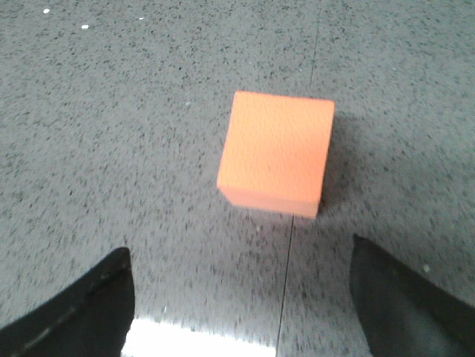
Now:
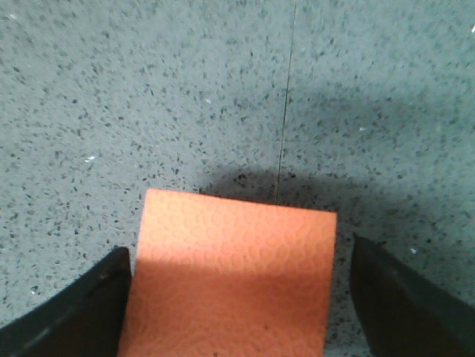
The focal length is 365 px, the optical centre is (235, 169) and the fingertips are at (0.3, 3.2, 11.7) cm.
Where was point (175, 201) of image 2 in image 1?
[249, 98]
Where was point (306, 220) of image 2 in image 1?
[317, 108]
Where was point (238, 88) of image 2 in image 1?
[282, 60]
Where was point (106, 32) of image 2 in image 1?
[199, 27]
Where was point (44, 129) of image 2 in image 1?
[161, 84]
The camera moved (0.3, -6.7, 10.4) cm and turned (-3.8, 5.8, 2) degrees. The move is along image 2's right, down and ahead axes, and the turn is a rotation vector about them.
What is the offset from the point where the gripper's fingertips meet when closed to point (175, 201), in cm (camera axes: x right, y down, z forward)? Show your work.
In image 1: (249, 98)
Lens distortion: small
Without the rotation = (249, 98) rotated by (3.8, -5.8, -2) degrees = (209, 73)
Shift in y = 73 - 201 = -128 px
Pixels from centre = 73 - 169 = -96 px
Depth = (focal length * move down - pixels from centre * move ahead) / shift = (365 * (-6.7) - (-96) * 10.4) / (-128) = (-2445.5 - (-998.4)) / (-128) = -1447.1 / (-128) = 11.3 cm
Right of the camera = (x - centre x) * depth / focal length = (175 - 235) * 11.3 / 365 = -1.9 cm
Down from the camera = (y - centre y) * depth / focal length = (201 - 169) * 11.3 / 365 = 1.0 cm
Offset = (right, down, depth) - fingertips = (-1.9, 1.0, 11.3) - (0.3, 3.2, 11.7) = (-2.2, -2.2, -0.4) cm
Between the fingers? no
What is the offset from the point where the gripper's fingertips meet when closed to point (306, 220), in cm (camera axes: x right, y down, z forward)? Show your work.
In image 1: (317, 108)
Lens distortion: small
Without the rotation = (317, 108) rotated by (3.8, -5.8, -2) degrees = (277, 82)
Shift in y = 82 - 220 = -138 px
Pixels from centre = 82 - 169 = -87 px
Depth = (focal length * move down - pixels from centre * move ahead) / shift = (365 * (-6.7) - (-87) * 10.4) / (-138) = (-2445.5 - (-904.8)) / (-138) = -1540.7 / (-138) = 11.2 cm
Right of the camera = (x - centre x) * depth / focal length = (306 - 235) * 11.2 / 365 = 2.2 cm
Down from the camera = (y - centre y) * depth / focal length = (220 - 169) * 11.2 / 365 = 1.6 cm
Offset = (right, down, depth) - fingertips = (2.2, 1.6, 11.2) - (0.3, 3.2, 11.7) = (1.9, -1.6, -0.5) cm
Between the fingers? maybe
